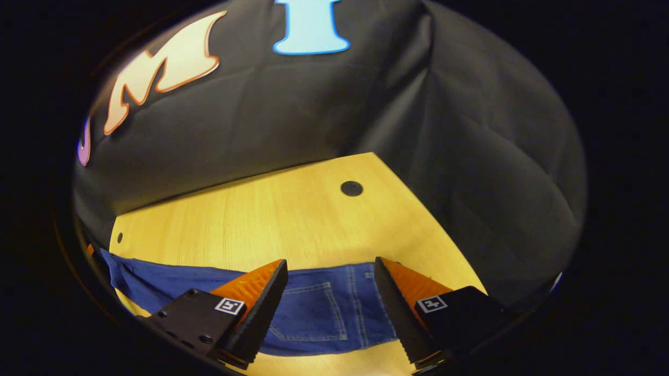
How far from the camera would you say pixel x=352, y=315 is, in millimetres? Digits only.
175

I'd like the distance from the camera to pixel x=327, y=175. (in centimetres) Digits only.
44.0

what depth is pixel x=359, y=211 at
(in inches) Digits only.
13.9

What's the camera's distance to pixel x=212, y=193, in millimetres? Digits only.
375

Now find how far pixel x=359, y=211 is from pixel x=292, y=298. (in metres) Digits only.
0.231

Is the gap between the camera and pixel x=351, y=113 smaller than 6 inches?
no

